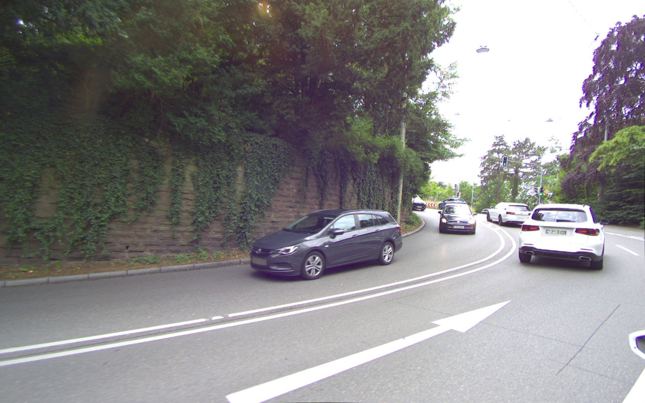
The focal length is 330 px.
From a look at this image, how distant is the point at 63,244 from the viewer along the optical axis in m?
7.72

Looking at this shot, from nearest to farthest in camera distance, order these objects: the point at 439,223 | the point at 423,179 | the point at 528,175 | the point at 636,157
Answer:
the point at 439,223 → the point at 423,179 → the point at 636,157 → the point at 528,175

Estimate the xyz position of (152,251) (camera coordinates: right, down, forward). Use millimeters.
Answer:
(-4441, 1181, 8522)

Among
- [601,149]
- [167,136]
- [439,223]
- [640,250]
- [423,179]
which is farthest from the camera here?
[601,149]

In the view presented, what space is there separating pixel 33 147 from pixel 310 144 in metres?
7.18

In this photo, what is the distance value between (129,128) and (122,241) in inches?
109

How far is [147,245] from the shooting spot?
8637 millimetres

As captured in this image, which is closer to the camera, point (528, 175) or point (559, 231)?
point (559, 231)

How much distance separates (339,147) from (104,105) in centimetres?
763

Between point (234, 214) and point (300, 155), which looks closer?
point (234, 214)

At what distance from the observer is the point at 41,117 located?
772cm

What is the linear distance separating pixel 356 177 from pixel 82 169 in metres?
9.27

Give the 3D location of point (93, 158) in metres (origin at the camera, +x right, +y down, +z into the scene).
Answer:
(-5.64, -1.08, 8.05)

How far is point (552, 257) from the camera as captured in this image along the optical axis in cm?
831

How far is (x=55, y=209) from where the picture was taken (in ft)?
25.1

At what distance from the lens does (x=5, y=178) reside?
7.37 metres

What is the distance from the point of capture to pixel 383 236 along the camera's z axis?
892cm

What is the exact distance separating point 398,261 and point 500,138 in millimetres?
74042

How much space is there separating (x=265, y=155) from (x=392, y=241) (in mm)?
4737

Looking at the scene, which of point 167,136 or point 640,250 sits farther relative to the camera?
point 640,250

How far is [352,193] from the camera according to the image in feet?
44.6

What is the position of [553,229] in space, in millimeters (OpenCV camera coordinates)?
(5594, 602, 8103)

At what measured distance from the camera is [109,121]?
8368mm
